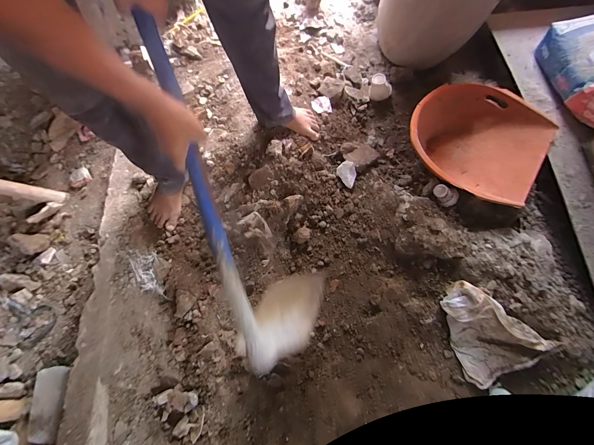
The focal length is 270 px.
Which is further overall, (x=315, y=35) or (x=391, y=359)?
(x=315, y=35)

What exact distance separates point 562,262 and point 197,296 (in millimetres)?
1082

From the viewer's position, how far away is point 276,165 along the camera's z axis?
2.929 feet

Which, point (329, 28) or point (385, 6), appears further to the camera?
point (329, 28)

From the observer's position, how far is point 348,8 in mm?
1191

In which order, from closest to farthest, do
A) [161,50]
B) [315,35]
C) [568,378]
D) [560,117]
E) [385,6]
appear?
1. [161,50]
2. [568,378]
3. [560,117]
4. [385,6]
5. [315,35]

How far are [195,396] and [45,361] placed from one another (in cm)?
49.2

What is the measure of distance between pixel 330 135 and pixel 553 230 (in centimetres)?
76.5

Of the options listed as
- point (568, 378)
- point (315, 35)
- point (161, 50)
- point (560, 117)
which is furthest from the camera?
point (315, 35)

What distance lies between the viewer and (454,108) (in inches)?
40.12

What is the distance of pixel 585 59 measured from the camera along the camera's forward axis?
2.711ft

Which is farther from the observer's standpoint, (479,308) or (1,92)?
(1,92)

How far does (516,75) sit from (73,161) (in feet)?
5.413

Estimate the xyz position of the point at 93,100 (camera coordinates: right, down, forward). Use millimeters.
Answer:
(-373, -223, 497)

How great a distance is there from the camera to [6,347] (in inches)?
33.33

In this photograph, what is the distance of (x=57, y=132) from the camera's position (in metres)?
1.044

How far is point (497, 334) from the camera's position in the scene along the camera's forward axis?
73.2 cm

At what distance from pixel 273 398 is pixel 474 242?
752mm

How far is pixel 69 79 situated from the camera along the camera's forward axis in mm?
471

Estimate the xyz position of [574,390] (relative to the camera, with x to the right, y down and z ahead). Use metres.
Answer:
(0.731, 0.444, 0.717)

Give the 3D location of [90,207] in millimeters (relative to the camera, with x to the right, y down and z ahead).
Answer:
(-712, -52, 939)

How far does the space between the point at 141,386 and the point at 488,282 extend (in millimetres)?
1024

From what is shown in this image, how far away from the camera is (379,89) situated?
3.505 feet
